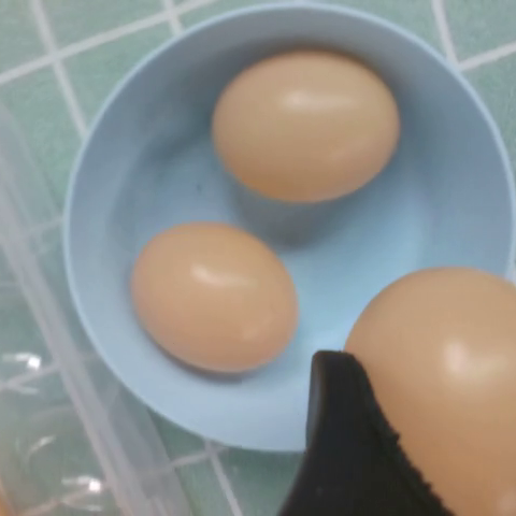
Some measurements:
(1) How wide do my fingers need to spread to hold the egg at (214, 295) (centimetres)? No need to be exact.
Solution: 5 cm
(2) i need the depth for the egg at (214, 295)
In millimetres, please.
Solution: 183 mm
